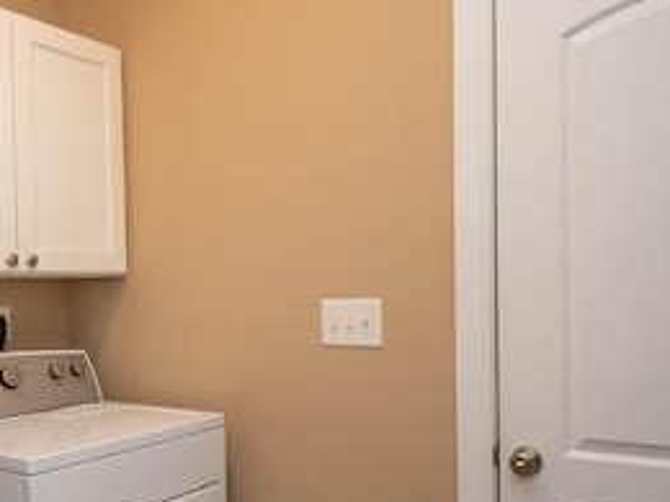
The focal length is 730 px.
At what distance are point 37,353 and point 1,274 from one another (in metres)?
0.34

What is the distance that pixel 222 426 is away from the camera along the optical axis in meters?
2.05

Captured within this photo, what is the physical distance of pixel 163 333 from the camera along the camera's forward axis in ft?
7.40

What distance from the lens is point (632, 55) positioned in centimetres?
173

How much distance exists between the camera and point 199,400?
2189 mm

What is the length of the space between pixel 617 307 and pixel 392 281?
50 cm

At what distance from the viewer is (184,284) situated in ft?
7.30

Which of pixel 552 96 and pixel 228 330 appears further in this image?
pixel 228 330

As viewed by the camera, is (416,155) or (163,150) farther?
(163,150)

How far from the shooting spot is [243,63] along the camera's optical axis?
2.17 m

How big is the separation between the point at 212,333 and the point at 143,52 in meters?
0.93

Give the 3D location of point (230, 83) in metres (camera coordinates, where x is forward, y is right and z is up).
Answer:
(2.18, -0.32, 0.48)

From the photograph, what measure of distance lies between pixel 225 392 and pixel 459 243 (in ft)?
2.67

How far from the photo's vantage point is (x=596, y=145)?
1.75 meters

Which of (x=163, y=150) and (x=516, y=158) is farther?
(x=163, y=150)

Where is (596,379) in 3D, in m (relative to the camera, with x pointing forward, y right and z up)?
(1.73, 0.54, -0.29)

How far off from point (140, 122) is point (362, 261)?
895 millimetres

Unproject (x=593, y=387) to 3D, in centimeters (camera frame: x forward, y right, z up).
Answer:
(173, 54, -31)

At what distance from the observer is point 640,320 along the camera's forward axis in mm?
1700

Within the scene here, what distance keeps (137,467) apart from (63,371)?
2.02ft

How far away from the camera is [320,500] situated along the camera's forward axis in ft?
6.55
